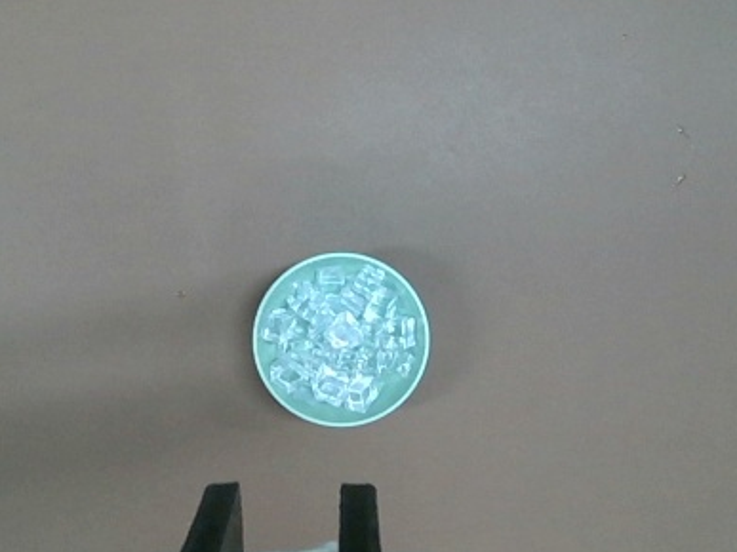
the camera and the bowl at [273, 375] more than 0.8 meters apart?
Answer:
no
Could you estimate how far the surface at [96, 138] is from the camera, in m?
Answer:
0.586 meters
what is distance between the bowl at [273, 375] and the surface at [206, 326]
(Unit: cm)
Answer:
8.2 centimeters
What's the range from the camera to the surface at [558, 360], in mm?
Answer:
623 millimeters
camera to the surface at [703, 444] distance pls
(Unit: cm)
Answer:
63.6 centimeters
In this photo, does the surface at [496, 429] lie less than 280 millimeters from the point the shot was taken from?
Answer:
no
